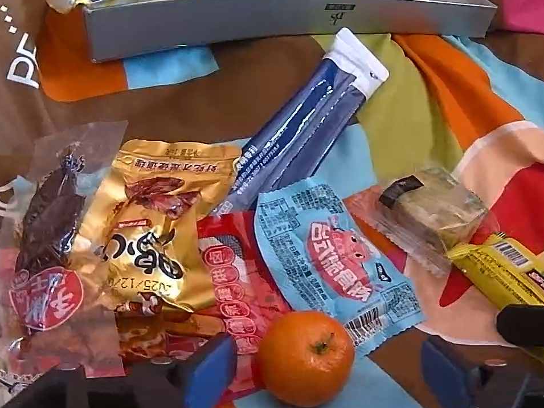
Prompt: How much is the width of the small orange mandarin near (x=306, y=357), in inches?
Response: It measures about 1.3 in.

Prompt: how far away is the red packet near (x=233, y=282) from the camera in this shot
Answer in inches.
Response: It's about 7.1 in away.

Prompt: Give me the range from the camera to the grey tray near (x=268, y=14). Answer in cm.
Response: The camera is 23.9 cm from the grey tray near (x=268, y=14).

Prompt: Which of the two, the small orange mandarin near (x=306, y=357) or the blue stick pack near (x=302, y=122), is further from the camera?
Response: the blue stick pack

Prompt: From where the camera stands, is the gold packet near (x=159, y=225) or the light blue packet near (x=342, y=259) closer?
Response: The gold packet is the nearer one.

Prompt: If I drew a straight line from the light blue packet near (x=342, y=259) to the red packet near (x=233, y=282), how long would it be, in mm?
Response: Around 50 mm, point to point.

